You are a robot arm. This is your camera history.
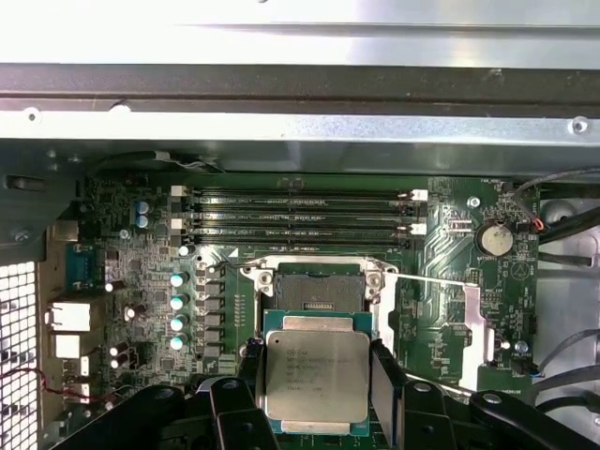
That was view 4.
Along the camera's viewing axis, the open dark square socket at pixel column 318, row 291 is 24.3 cm out.
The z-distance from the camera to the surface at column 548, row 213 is 25.6 cm.
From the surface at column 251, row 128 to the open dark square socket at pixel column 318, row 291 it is 16.4 cm.
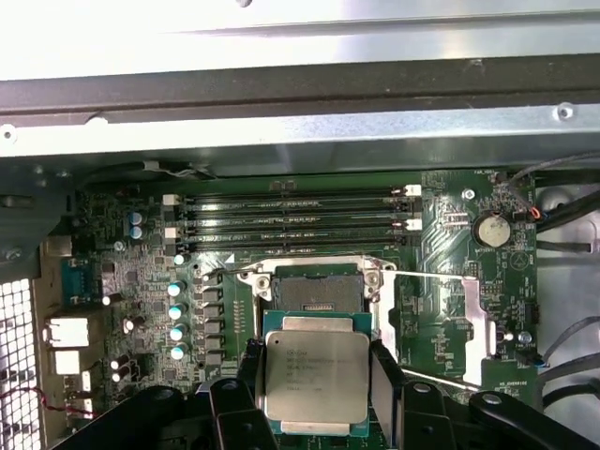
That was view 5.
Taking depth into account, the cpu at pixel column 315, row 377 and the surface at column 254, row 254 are 11.0 cm apart.
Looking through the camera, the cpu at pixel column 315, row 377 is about 15.0 cm away.
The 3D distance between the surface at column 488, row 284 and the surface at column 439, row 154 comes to 10.4 cm.
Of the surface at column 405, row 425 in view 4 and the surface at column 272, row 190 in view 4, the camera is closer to the surface at column 405, row 425 in view 4.
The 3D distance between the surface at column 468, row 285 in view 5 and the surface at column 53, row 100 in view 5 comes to 19.3 cm.
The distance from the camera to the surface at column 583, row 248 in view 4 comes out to 25.8 cm.
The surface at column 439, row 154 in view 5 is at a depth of 19.2 cm.
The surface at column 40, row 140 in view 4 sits 10.0 cm from the camera.
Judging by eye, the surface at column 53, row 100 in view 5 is 9.2 cm from the camera.
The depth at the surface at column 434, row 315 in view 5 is 24.4 cm.
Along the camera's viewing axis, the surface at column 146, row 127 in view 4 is 9.5 cm out.
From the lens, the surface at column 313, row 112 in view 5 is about 9.1 cm away.
